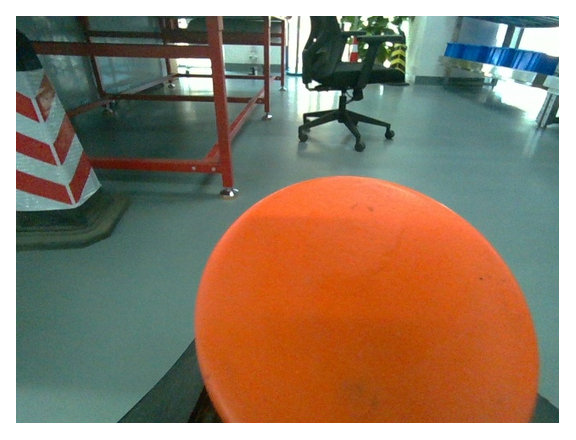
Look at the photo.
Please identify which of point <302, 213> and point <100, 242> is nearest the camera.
That would be point <302, 213>.
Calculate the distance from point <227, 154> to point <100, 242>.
approx 55.9 cm
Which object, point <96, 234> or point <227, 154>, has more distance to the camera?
I think point <227, 154>.
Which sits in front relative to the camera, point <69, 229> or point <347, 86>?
Point <69, 229>.
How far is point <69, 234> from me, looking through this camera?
113.9 cm or so.
